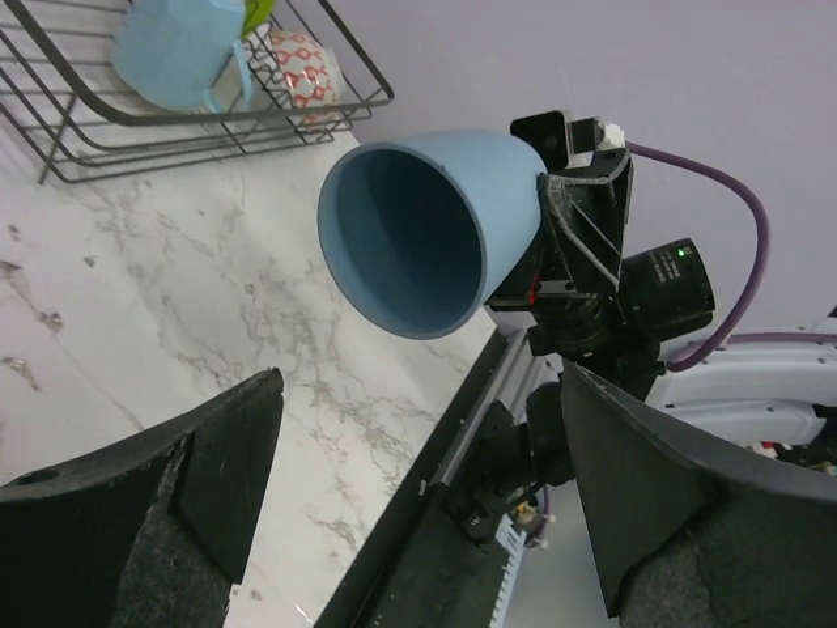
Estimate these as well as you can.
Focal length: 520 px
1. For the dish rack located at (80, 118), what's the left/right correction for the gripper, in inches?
11.1 in to the left
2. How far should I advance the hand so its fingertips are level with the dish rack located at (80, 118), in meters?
0.310 m
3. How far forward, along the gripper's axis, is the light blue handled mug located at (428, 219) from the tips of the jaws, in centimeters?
11.7 cm
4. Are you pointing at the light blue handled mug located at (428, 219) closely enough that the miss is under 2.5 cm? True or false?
False
